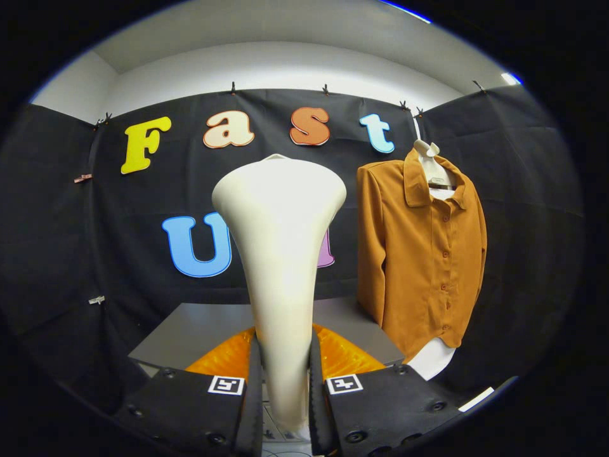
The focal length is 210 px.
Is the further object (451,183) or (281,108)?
(281,108)

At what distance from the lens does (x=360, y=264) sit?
1.686ft

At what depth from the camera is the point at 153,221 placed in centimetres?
77.8

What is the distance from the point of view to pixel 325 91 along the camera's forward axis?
3.243 ft

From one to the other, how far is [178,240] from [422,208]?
942mm

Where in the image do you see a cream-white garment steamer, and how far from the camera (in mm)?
(280, 254), 106 mm

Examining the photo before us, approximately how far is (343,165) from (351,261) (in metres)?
0.57

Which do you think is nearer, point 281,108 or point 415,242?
point 415,242

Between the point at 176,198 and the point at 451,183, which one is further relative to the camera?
the point at 176,198

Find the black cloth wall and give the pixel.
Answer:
(60, 254)

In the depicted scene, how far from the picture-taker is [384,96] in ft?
3.68

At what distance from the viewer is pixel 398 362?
0.28 metres

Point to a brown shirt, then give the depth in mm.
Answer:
(420, 260), 446 mm

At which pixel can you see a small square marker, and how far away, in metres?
[226, 384], 0.054 metres

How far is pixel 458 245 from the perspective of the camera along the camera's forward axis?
0.46 metres

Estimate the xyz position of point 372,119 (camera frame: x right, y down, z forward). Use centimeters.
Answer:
(43.2, -77.5, 107.1)

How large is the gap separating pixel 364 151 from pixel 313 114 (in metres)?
0.36

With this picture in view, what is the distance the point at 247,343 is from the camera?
10.1 cm

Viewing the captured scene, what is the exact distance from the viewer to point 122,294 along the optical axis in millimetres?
726

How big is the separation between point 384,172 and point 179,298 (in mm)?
1039

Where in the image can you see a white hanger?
[431, 162]

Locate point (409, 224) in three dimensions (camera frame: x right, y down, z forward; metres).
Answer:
(0.245, -0.013, 0.441)
